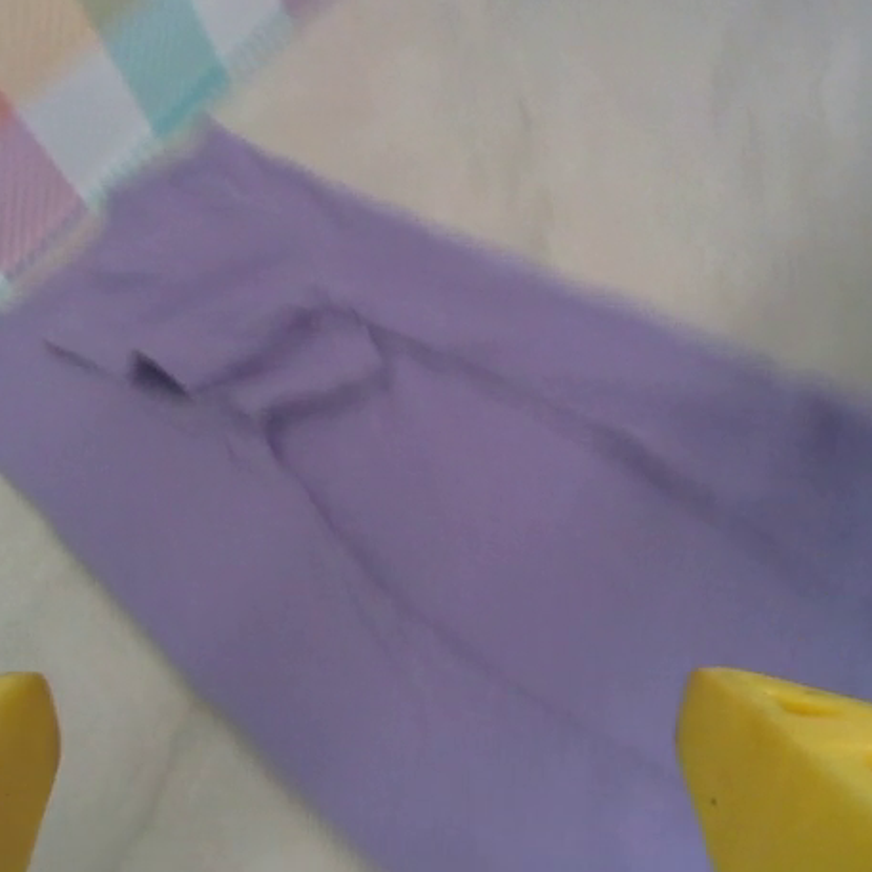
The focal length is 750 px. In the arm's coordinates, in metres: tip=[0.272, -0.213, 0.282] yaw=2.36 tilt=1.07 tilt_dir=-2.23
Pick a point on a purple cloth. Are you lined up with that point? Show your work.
Purple cloth: pixel (485, 544)
Where the gripper would land if it went straight down: (510, 865)
Error right in the picture ≈ 0.005 m (measured in the arm's xy plane; from this camera angle, the point appears left of the landing spot)
Error up in the picture ≈ 0.137 m
Picture right, in the arm's axes = (cos(yaw), sin(yaw)) = (cos(2.36), sin(2.36)) = (-0.710, 0.704)
Picture up, in the arm's axes = (-sin(yaw), cos(yaw)) = (-0.704, -0.710)
Move = error right × picture right + error up × picture up = 0.005 × (-0.710, 0.704) + 0.137 × (-0.704, -0.710) = (-0.100, -0.094) m
Goal = tip + move = (0.272, -0.213) + (-0.100, -0.094) = (0.172, -0.307) m
Length of the move = √((-0.100)² + (-0.094)²) = 0.137 m
Lined up (within 0.02 m)? 0.137 ≥ 0.02, so no
